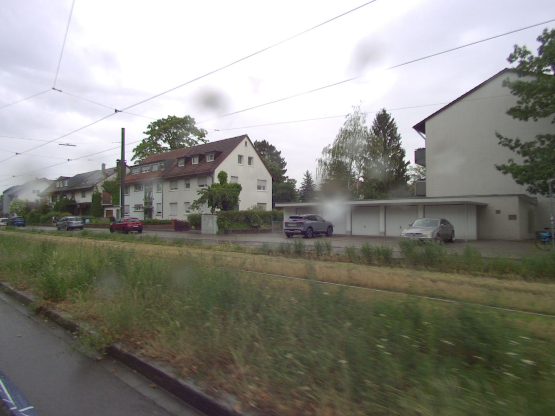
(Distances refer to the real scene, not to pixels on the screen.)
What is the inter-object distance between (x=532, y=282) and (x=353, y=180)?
4001cm

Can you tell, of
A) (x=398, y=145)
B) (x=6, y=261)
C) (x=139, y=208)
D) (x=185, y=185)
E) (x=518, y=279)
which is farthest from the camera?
(x=398, y=145)

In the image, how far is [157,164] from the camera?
152 feet

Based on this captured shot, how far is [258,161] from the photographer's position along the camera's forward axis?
140 ft

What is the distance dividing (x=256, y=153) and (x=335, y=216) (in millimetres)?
17987

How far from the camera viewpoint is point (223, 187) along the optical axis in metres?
31.2

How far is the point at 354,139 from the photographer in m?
43.6

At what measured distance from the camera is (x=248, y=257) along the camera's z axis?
12.7m

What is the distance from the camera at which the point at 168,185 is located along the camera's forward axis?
42.9m

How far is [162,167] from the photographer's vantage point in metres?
46.0

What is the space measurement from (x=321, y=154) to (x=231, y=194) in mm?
18117

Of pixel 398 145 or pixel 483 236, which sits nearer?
pixel 483 236

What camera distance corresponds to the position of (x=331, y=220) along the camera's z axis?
91.1 feet

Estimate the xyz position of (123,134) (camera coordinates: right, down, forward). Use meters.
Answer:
(-17.85, -8.24, 39.68)

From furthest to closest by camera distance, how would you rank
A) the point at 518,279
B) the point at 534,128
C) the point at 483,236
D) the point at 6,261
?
the point at 534,128 > the point at 483,236 > the point at 6,261 > the point at 518,279

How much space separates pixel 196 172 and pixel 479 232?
28571 millimetres

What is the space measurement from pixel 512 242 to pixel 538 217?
243 inches

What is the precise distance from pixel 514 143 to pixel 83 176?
244 ft

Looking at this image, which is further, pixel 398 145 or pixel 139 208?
pixel 398 145

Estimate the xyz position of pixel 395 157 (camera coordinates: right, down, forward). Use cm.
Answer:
(1784, -742, 5242)

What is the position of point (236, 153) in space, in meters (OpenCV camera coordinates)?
(-4.72, -6.10, 39.91)

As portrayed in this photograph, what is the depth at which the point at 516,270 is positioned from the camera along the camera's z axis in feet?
29.1

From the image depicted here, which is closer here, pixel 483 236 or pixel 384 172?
pixel 483 236
